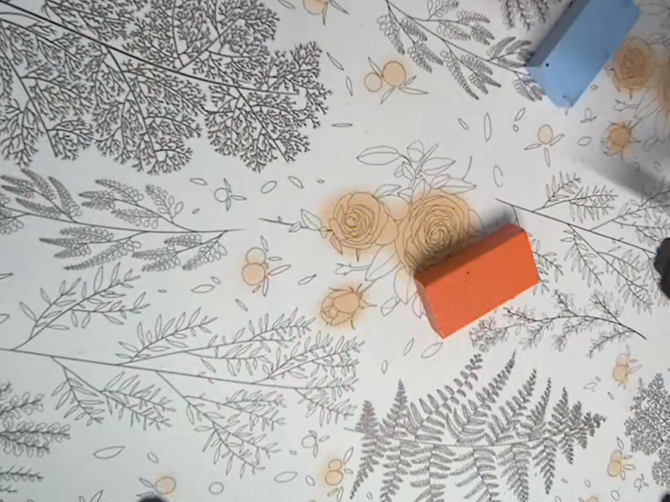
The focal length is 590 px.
Prompt: the orange block seen at [488, 273] how wide
Response: 34 millimetres

Prompt: I want to know how far the blue block seen at [599, 20] is from the camera.
Response: 293 millimetres

Prompt: What is the maximum extent of the orange block seen at [488, 273]?
Response: 62 millimetres

